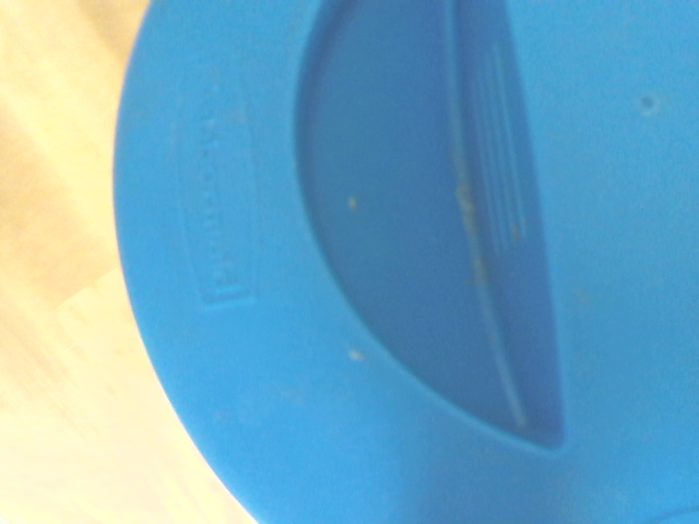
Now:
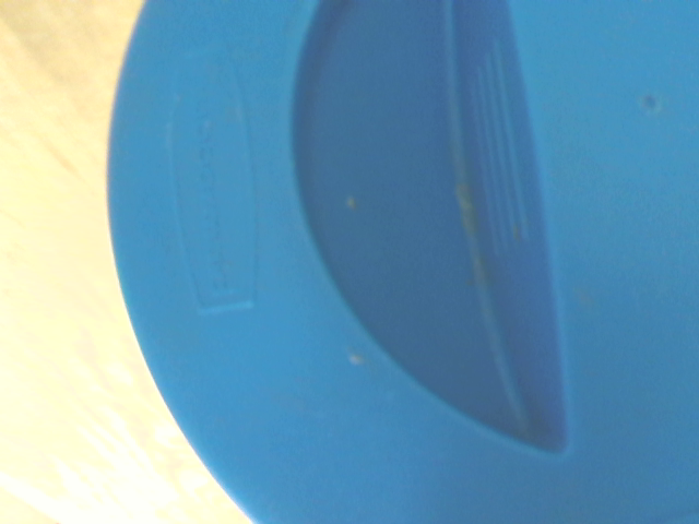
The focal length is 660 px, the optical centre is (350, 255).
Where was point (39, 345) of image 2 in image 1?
[153, 423]
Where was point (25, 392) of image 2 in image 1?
[134, 482]
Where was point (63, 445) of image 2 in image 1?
out of view
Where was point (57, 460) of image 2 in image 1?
out of view
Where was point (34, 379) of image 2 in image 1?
[144, 465]
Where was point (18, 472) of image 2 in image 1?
out of view
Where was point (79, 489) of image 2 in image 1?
out of view
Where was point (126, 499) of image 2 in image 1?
out of view
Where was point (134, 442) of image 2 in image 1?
out of view
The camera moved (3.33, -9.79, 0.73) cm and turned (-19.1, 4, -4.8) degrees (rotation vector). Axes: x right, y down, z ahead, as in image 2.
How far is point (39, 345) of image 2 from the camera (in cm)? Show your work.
Match in image 1: (153, 423)
Lens distortion: small
Without the rotation = (153, 423) rotated by (19.1, -4, 4.8) degrees = (103, 182)
Shift in y = 182 - 345 = -163 px
Pixels from centre = 182 - 255 = -73 px
Depth = (focal length × move down - pixels from centre × move ahead) / shift = (660 × (-9.79) - (-73) × 0.73) / (-163) = (-6461.4 - (-53.29)) / (-163) = -6408.11 / (-163) = 39.3 cm
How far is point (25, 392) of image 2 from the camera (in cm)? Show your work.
Match in image 1: (134, 482)
Lens distortion: small
Without the rotation = (134, 482) rotated by (19.1, -4, 4.8) degrees = (85, 237)
Shift in y = 237 - 392 = -155 px
Pixels from centre = 237 - 255 = -18 px
Depth = (focal length × move down - pixels from centre × move ahead) / shift = (660 × (-9.79) - (-18) × 0.73) / (-155) = (-6461.4 - (-13.14)) / (-155) = -6448.26 / (-155) = 41.6 cm
